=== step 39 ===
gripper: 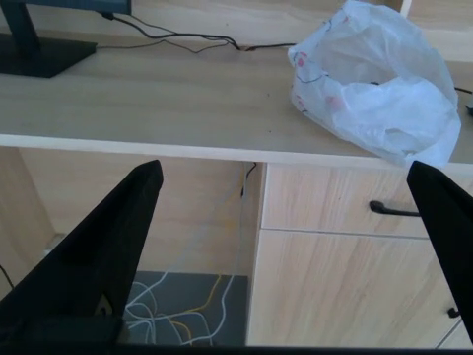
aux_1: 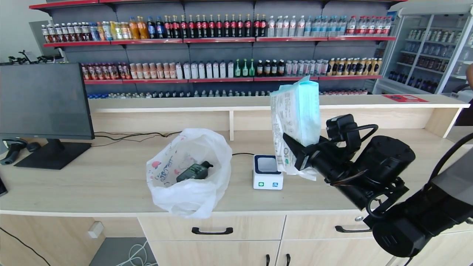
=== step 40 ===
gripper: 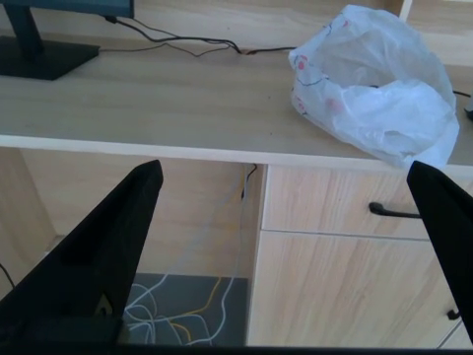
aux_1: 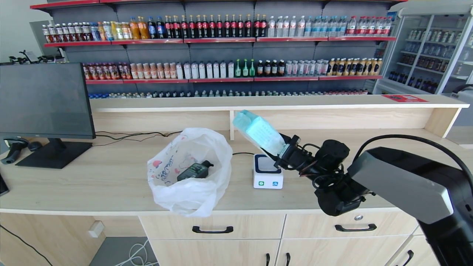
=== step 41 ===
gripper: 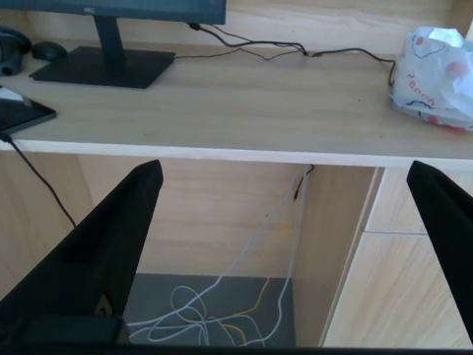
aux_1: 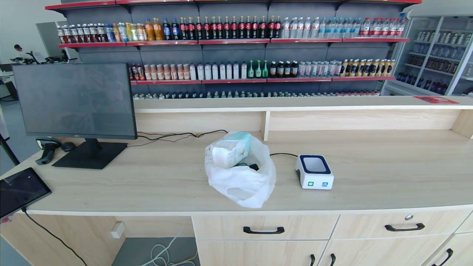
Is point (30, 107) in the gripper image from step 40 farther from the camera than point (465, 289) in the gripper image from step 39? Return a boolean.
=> true
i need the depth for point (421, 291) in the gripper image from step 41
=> 61.4 cm
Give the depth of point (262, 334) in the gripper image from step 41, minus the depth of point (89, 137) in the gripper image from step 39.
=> 73.9 cm
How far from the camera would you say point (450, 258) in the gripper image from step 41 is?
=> 9.8 cm
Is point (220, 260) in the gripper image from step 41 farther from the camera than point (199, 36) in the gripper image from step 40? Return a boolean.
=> true
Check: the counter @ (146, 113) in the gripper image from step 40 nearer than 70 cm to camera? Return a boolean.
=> true
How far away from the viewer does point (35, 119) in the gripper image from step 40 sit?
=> 49.4 cm
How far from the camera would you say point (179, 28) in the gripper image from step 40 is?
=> 81.4 cm
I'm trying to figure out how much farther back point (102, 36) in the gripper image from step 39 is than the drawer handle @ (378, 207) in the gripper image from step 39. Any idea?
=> 35.0 cm
